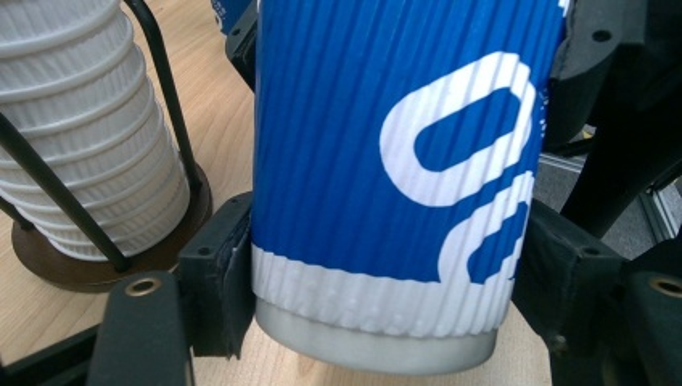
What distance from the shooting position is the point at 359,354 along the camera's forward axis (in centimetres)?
6.4

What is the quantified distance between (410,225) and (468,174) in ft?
0.042

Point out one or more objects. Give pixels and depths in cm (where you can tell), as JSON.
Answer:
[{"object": "cup", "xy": [402, 161], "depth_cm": 5.7}, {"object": "black wire holder", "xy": [97, 266]}]

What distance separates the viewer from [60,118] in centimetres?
12.5

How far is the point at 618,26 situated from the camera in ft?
0.269

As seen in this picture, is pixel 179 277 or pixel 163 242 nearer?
pixel 179 277

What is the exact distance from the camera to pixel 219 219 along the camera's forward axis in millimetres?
84

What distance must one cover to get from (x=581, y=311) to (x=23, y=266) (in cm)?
25.9

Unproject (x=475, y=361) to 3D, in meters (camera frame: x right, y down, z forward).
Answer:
(0.027, 0.033, 0.069)

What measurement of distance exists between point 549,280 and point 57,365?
0.299ft

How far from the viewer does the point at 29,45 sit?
0.107 meters

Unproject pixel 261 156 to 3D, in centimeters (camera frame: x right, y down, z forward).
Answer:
(-1.5, -0.7, 6.7)

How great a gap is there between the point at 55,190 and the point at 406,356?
145mm

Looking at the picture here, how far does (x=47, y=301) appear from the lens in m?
0.184

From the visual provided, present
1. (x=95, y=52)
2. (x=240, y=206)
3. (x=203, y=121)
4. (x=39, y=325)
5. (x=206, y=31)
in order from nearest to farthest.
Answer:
(x=240, y=206)
(x=95, y=52)
(x=39, y=325)
(x=203, y=121)
(x=206, y=31)

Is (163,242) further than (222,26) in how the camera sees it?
No

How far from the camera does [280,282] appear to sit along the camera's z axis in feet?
0.218

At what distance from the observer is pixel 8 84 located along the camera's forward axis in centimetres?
11.0
